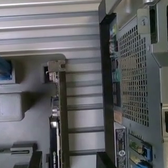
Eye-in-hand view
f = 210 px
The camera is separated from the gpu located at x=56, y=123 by 272 mm.
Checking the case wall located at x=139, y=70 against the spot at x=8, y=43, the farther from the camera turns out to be the spot at x=8, y=43.
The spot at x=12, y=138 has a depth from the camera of 331 mm.
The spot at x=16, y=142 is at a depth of 332 mm.
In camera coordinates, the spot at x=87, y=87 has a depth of 358 mm.
